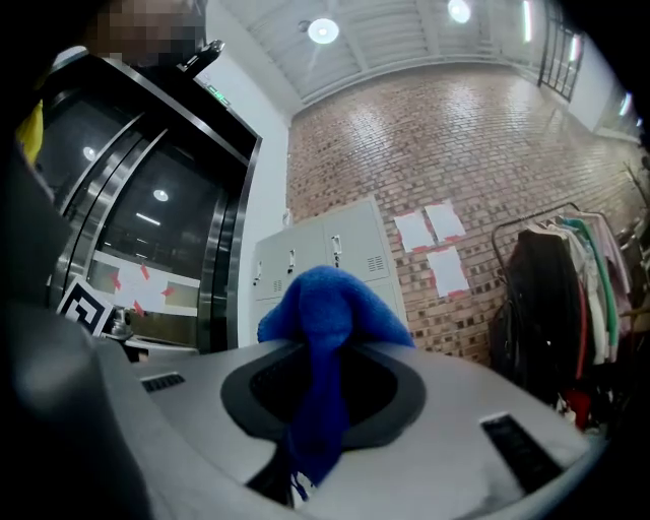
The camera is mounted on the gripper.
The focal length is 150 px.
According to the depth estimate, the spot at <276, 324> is one hundred millimetres from the camera.
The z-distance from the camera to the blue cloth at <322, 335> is eighty-six millimetres.
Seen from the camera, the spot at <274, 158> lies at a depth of one thousand eight hundred two millimetres.
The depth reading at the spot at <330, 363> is eighty-four millimetres.
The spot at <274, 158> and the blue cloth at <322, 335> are two thousand three hundred eighteen millimetres apart.
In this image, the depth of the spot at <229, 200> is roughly one thousand two hundred four millimetres.
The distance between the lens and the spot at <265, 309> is eight hundred seventy-seven millimetres.
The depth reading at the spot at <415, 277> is nine hundred twenty-three millimetres.
